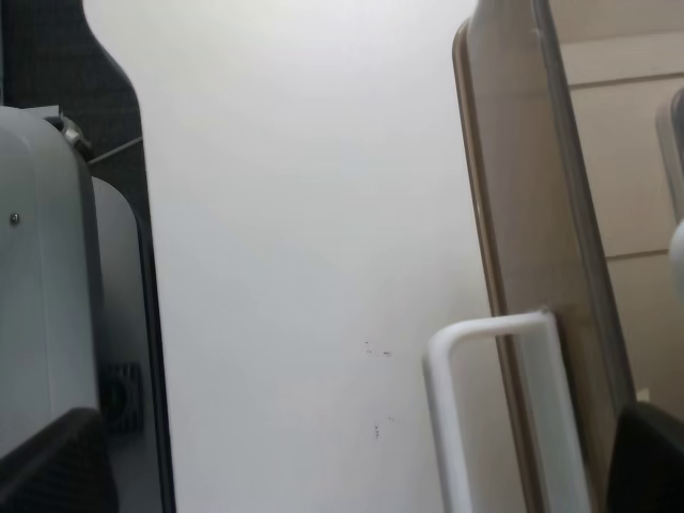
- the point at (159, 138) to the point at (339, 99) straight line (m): 0.096
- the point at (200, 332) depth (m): 0.326
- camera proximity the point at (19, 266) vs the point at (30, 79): point at (19, 266)
